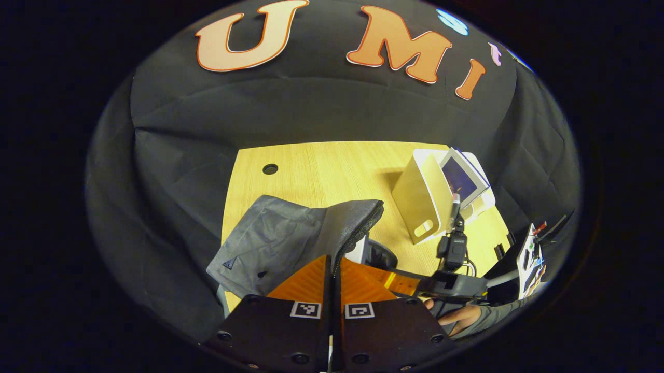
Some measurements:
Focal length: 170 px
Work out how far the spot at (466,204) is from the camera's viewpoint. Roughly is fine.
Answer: 36 cm
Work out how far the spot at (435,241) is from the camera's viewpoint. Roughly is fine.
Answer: 44 cm
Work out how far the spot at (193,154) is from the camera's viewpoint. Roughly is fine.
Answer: 52 cm
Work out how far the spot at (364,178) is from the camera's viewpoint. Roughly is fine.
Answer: 59 cm
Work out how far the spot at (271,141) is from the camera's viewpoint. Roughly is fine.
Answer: 61 cm
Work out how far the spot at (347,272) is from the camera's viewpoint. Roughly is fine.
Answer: 11 cm
